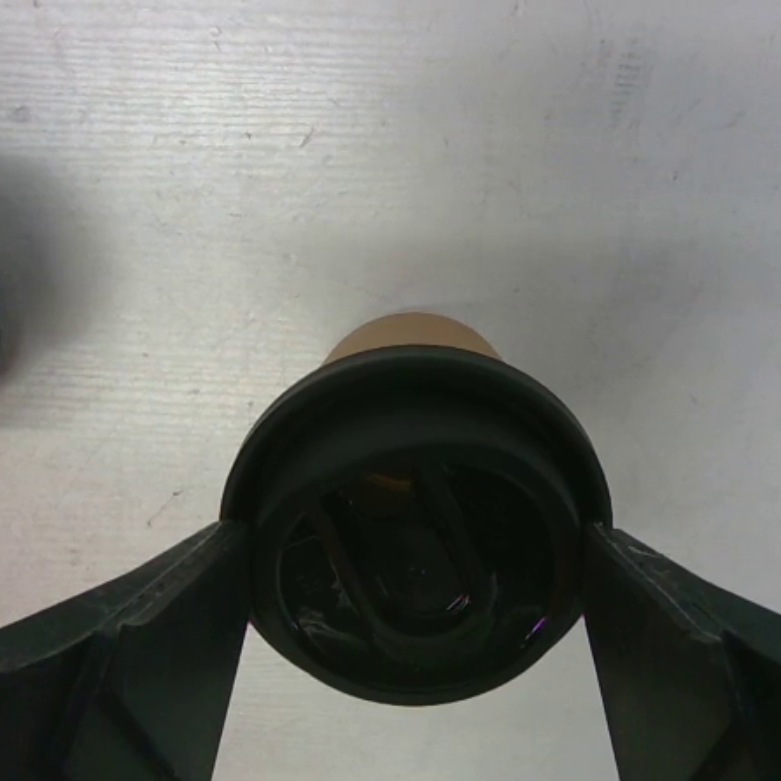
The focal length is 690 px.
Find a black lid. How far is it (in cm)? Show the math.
Location: (415, 489)
Edges: (252, 572), (599, 471)
Apparent span = √((599 - 252)² + (572 - 471)²) = 361 px
True span ≈ 7.7 cm
Distance from the camera = focal length × true span / apparent span = 690 × 7.7 / 361 = 14.7 cm
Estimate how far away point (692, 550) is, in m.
0.269
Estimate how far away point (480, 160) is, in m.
0.210
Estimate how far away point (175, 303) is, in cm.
22.5
